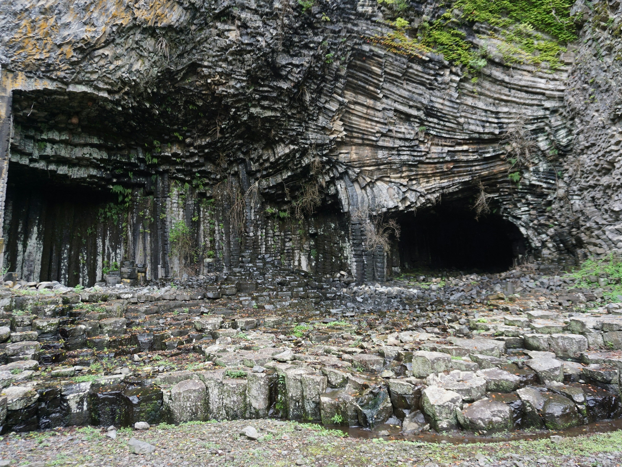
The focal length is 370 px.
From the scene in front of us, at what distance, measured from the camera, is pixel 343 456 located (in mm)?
3261

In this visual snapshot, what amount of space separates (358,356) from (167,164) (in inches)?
473

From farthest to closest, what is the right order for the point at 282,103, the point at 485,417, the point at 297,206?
the point at 297,206
the point at 282,103
the point at 485,417

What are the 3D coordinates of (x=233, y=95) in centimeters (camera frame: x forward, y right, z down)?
(1252, -265, -468)

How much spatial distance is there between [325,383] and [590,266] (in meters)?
11.2

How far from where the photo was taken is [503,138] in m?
13.8

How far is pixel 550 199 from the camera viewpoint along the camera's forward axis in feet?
45.3

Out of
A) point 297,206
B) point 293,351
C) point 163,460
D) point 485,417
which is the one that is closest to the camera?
point 163,460

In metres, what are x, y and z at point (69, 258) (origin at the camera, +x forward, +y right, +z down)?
(13.69, -8.99, 0.94)

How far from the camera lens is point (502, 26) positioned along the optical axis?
13.3m

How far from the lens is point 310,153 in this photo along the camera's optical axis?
46.5 ft

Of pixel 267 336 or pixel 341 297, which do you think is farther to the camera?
pixel 341 297

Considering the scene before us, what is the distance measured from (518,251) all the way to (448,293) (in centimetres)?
551

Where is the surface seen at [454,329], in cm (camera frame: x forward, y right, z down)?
(727, 284, 190)

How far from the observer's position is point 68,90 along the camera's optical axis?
10.6 meters

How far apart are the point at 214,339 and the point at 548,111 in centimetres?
1381

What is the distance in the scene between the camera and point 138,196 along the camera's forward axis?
47.8ft

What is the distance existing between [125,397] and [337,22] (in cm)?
1258

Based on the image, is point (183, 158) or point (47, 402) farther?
point (183, 158)

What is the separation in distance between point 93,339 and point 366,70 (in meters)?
11.9

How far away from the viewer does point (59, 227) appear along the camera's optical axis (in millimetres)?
13804

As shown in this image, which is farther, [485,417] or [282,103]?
[282,103]

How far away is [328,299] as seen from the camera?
12632 mm
